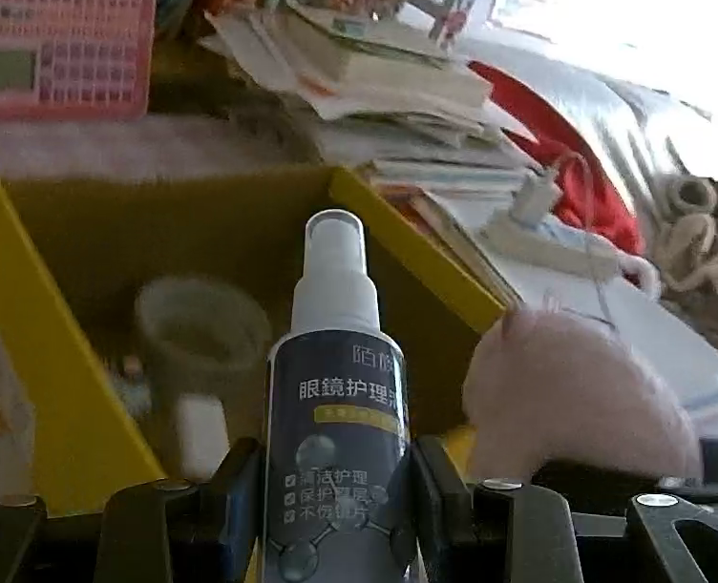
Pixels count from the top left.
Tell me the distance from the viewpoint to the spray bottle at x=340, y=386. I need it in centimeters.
Around 14.4 centimeters.
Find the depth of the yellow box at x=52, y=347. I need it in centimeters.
Around 27.3 centimeters.
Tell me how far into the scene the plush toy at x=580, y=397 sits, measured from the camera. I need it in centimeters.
Around 22.0 centimeters.
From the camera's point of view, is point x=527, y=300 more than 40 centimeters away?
Yes.
